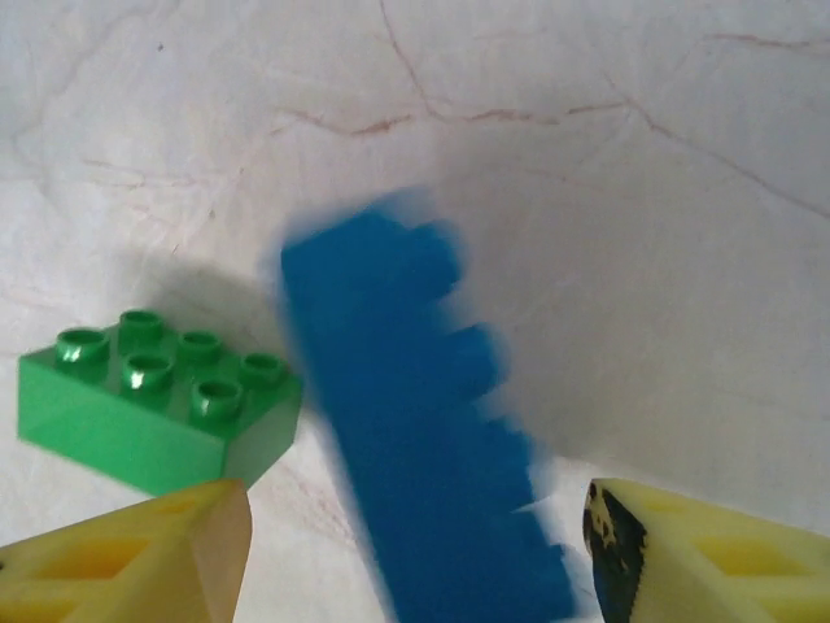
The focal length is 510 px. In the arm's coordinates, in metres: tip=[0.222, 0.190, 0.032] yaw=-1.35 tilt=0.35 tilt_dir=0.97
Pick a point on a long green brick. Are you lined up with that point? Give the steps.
Long green brick: pixel (153, 405)
Spot straight below the gripper: (441, 447)
Error right in the picture ≈ -0.050 m
Error up in the picture ≈ 0.016 m
Picture right, in the arm's axes = (cos(yaw), sin(yaw)) = (cos(-1.35), sin(-1.35)) = (0.219, -0.976)
Picture up, in the arm's axes = (-sin(yaw), cos(yaw)) = (0.976, 0.219)
Move = error right × picture right + error up × picture up = -0.050 × (0.219, -0.976) + 0.016 × (0.976, 0.219) = (0.005, 0.052) m
Goal = tip + move = (0.222, 0.190) + (0.005, 0.052) = (0.227, 0.242) m
Distance to move = √(0.005² + 0.052²) = 0.052 m
Lined up (within 0.02 m)? 0.052 ≥ 0.02, so no
